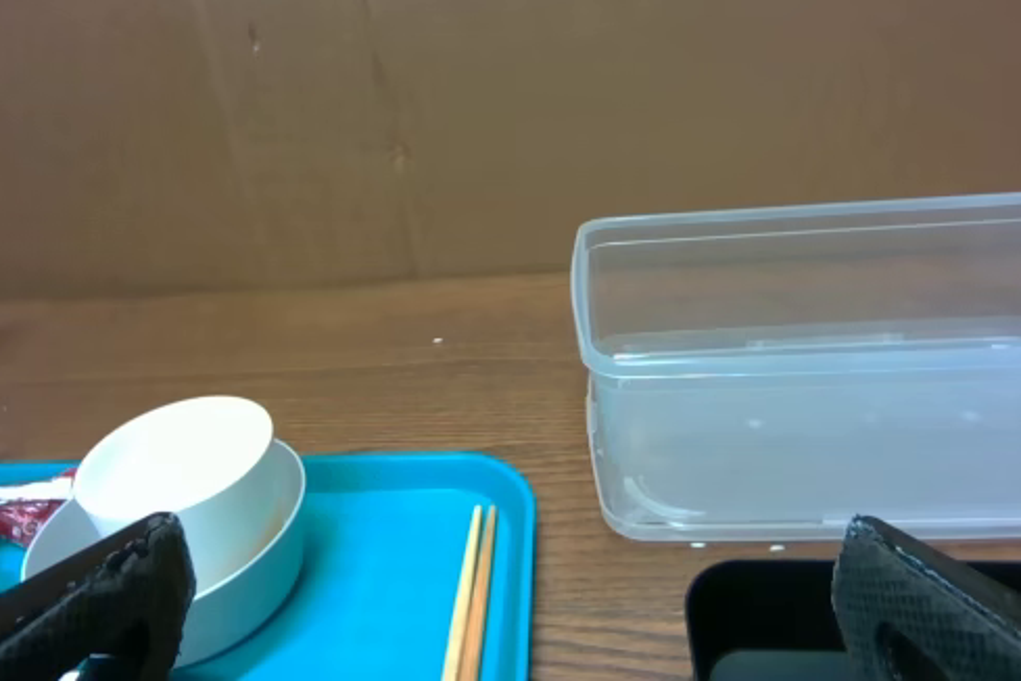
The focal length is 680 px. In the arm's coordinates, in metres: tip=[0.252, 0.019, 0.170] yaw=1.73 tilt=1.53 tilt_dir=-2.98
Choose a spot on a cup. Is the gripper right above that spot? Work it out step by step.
Cup: pixel (182, 477)
Where the gripper would land: below the image
Gap right in the image: about -0.148 m
Gap up in the image: about 0.146 m
Image right, in the arm's axes = (cos(yaw), sin(yaw)) = (cos(1.73), sin(1.73)) = (-0.159, 0.987)
Image up, in the arm's axes = (-sin(yaw), cos(yaw)) = (-0.987, -0.159)
Move = gap right * image right + gap up * image up = -0.148 * (-0.159, 0.987) + 0.146 * (-0.987, -0.159) = (-0.121, -0.169) m
Target = tip + move = (0.252, 0.019) + (-0.121, -0.169) = (0.131, -0.150) m
Length of the move = sqrt((-0.121)^2 + (-0.169)^2) = 0.208 m
Lined up (within 0.02 m)? 0.208 >= 0.02, so no
